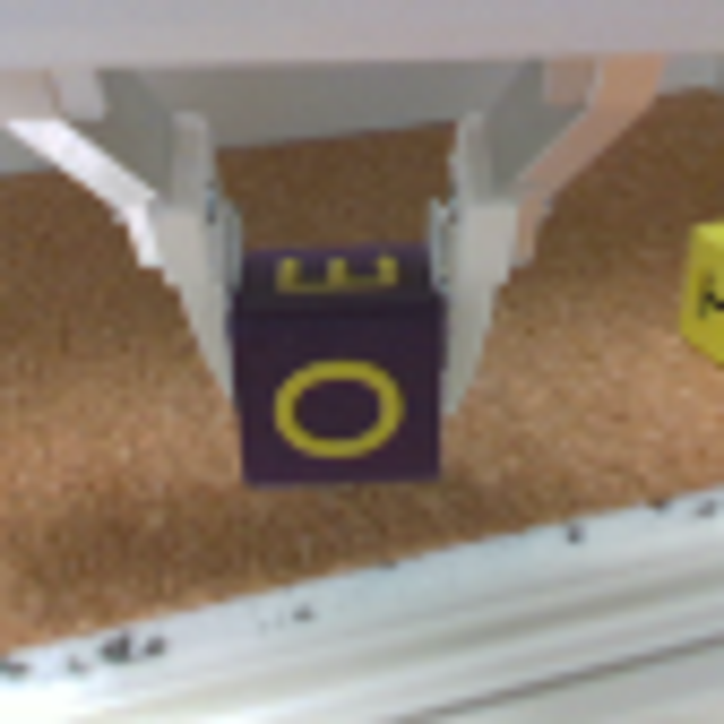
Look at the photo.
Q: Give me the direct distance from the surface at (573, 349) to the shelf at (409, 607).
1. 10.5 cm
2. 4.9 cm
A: 1
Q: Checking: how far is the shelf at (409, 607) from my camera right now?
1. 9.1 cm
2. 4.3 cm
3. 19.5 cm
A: 3
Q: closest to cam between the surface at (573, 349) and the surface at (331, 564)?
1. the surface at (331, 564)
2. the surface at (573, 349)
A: 1
